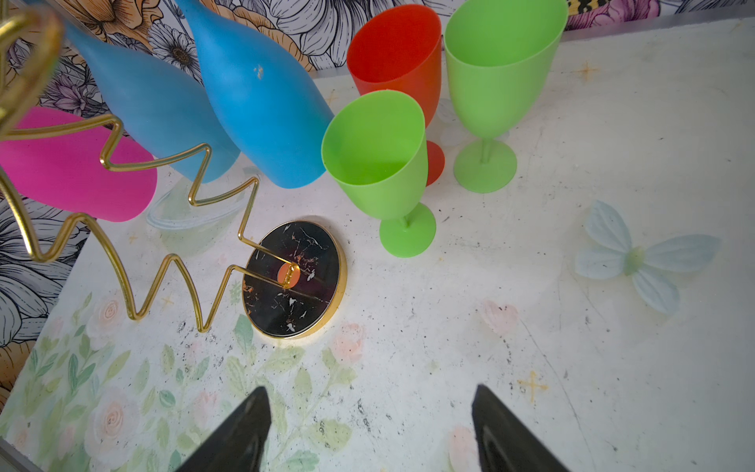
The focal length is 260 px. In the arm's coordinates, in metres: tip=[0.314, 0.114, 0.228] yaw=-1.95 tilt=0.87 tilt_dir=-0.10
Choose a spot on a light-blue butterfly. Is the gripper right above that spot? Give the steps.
Light-blue butterfly: pixel (677, 256)
Going straight down, the gripper lands at: (431, 370)
Gap right in the image ~ 0.243 m
Gap up in the image ~ 0.096 m
Image right, in the arm's axes = (cos(yaw), sin(yaw)) = (cos(-1.95), sin(-1.95)) = (-0.370, -0.929)
Image up, in the arm's axes = (-sin(yaw), cos(yaw)) = (0.929, -0.370)
Move = gap right * image right + gap up * image up = 0.243 * (-0.370, -0.929) + 0.096 * (0.929, -0.370) = (-0.001, -0.261) m
Target = tip + move = (0.314, 0.114) + (-0.001, -0.261) = (0.313, -0.147) m
Length of the move = sqrt((-0.001)**2 + (-0.261)**2) = 0.261 m
Lined up (within 0.02 m)? 0.261 >= 0.02, so no
